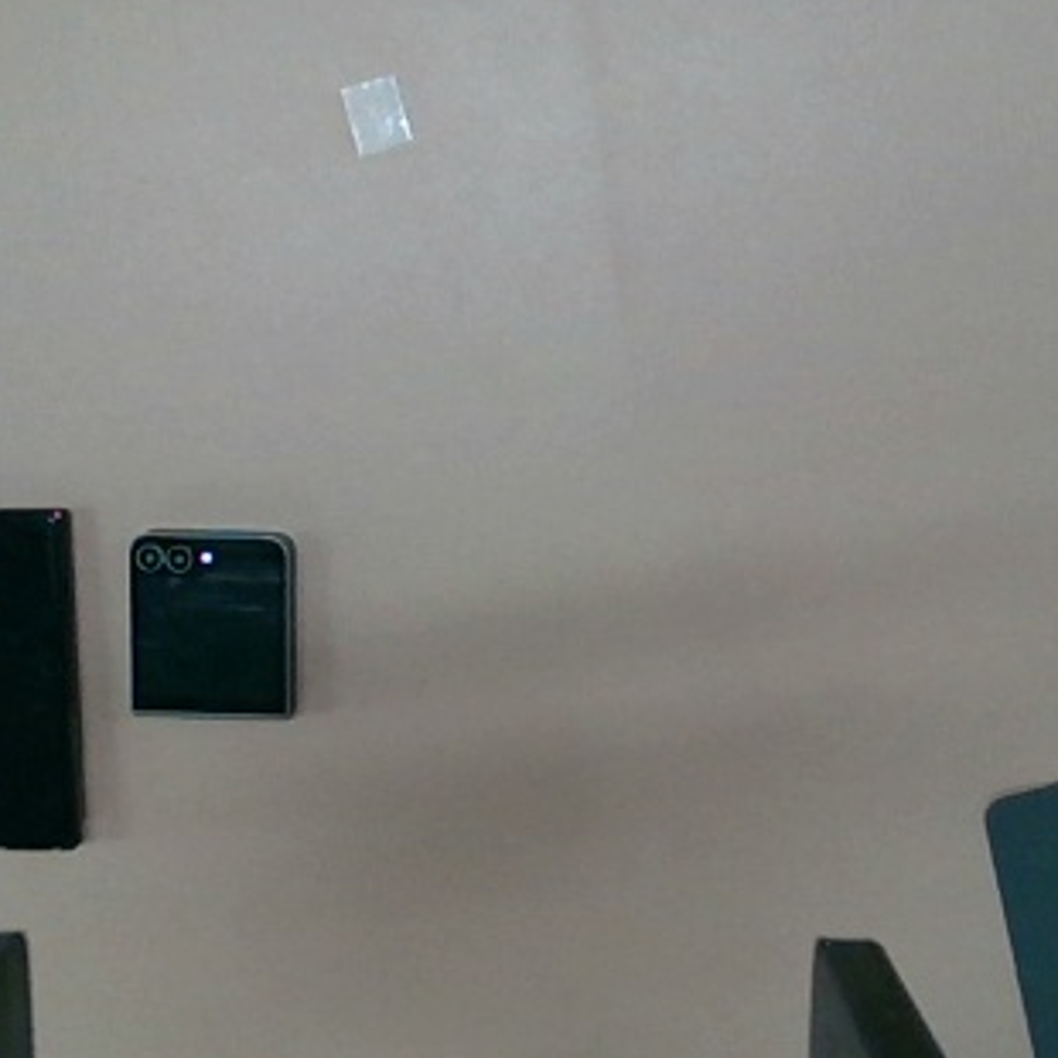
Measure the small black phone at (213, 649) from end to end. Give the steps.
Real span ≈ 8.3 cm
Opposite edges: (213, 534), (213, 715)
Apparent span = 715 − 534 = 181 px
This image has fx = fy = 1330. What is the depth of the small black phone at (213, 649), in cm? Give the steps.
Depth = focal length × real span ÷ apparent span = 1330 × 8.3 ÷ 181 = 61.0 cm
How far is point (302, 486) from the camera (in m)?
0.593
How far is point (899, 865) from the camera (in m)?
0.605
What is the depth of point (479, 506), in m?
0.591
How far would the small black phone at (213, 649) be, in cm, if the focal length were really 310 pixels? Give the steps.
Depth = focal length × real span ÷ apparent span = 310 × 8.3 ÷ 181 = 14.2 cm
